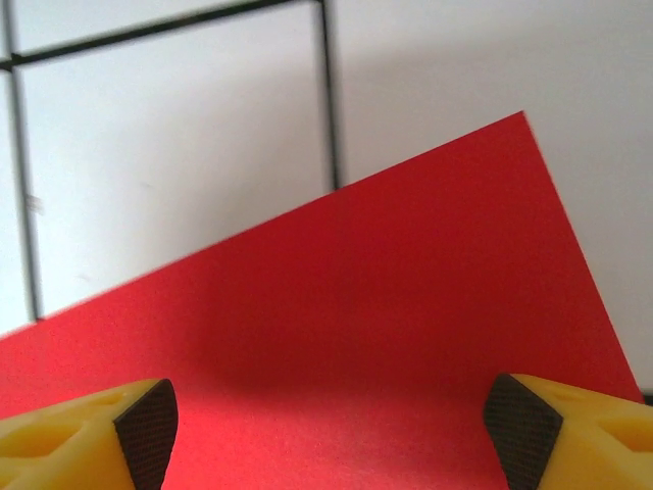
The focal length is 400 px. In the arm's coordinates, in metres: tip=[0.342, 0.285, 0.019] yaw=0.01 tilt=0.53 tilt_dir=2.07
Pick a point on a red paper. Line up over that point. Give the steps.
Red paper: pixel (332, 344)
Going straight down, the gripper lands at: (344, 385)
Gap right in the image ≈ -0.003 m
Gap up in the image ≈ 0.011 m
Image right, in the arm's axes = (cos(yaw), sin(yaw)) = (cos(0.01), sin(0.01)) = (1.000, 0.010)
Image up, in the arm's axes = (-sin(yaw), cos(yaw)) = (-0.010, 1.000)
Move = gap right × image right + gap up × image up = -0.003 × (1.000, 0.010) + 0.011 × (-0.010, 1.000) = (-0.003, 0.011) m
Target = tip + move = (0.342, 0.285) + (-0.003, 0.011) = (0.339, 0.296) m
Distance to move = √((-0.003)² + 0.011²) = 0.011 m
Lined up before moving (within 0.02 m)? 0.011 < 0.02, so yes
